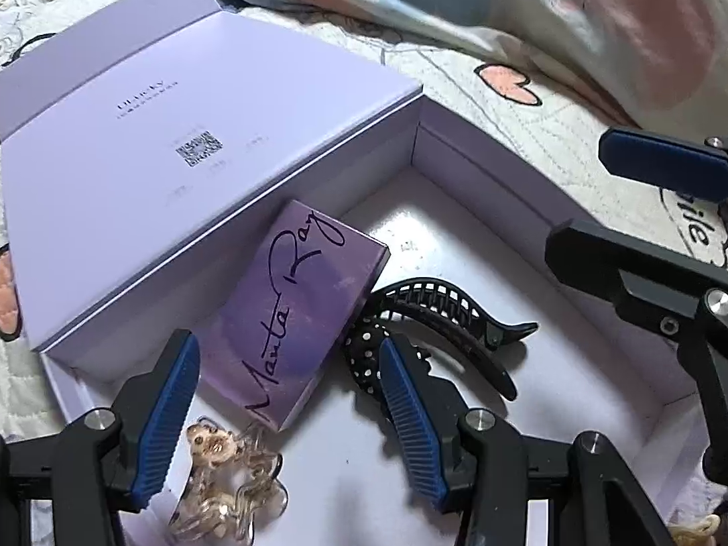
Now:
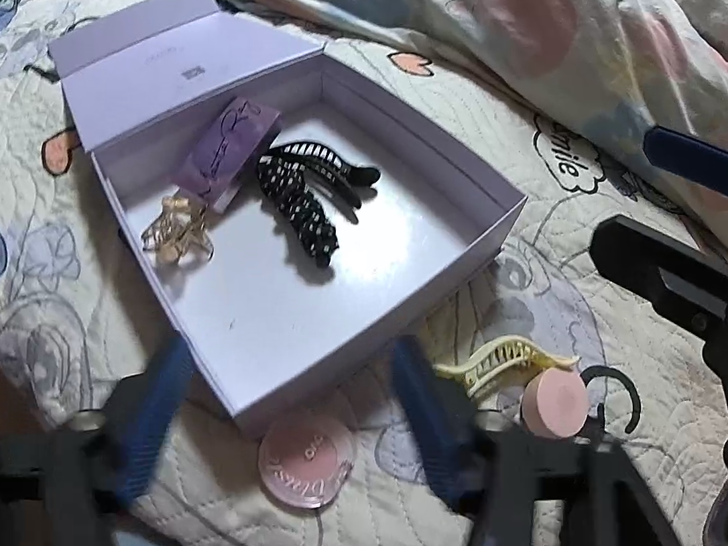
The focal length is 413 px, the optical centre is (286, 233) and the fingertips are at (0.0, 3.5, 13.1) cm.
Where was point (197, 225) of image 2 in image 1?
[258, 482]
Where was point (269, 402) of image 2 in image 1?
out of view
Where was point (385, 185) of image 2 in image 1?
[535, 334]
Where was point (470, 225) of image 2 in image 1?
[647, 393]
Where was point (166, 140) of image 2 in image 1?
[169, 297]
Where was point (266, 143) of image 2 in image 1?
[360, 304]
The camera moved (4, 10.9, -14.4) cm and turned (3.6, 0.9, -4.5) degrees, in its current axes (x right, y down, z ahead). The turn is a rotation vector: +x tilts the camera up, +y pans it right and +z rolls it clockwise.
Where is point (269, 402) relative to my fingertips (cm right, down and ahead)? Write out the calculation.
In image 1: out of view, so can't triangulate
Depth ≈ 18.0 cm
Right of the camera ≈ -0.8 cm
Down from the camera ≈ 7.8 cm
Offset = (right, down, depth) - fingertips = (-0.8, 7.8, 18.0) - (0.0, 3.5, 13.1) = (-0.8, 4.3, 4.9) cm
If I closed now, would that point be between the fingertips? no
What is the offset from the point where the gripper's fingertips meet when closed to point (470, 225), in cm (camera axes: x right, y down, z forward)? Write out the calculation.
In image 1: (647, 393)
Lens distortion: too large to triangulate
Depth ≈ 28.9 cm
Right of the camera ≈ 13.9 cm
Down from the camera ≈ -0.6 cm
Offset = (right, down, depth) - fingertips = (13.9, -0.6, 28.9) - (0.0, 3.5, 13.1) = (13.9, -4.1, 15.8) cm
If I closed now, would that point be between the fingertips? no
